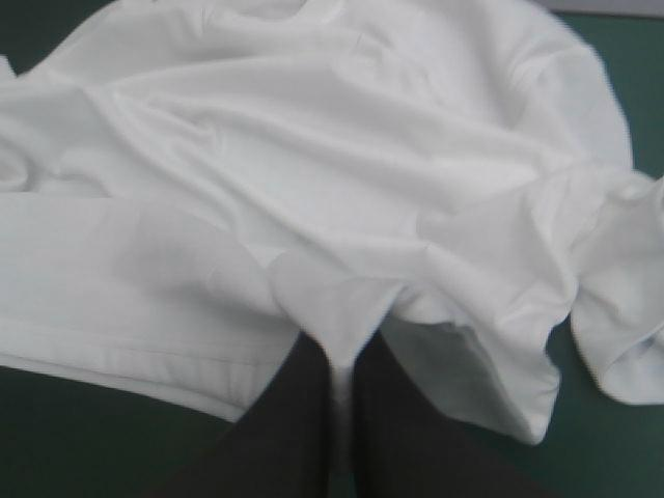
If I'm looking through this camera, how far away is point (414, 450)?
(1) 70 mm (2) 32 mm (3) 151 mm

1

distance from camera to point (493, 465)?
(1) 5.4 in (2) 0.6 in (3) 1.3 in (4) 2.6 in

4

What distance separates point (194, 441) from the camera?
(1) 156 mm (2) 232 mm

2

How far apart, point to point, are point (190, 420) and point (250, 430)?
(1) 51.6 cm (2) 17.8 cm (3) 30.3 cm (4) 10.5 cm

2

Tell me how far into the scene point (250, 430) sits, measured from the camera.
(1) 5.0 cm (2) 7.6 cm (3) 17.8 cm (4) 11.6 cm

2

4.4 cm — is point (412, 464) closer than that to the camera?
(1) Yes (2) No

2

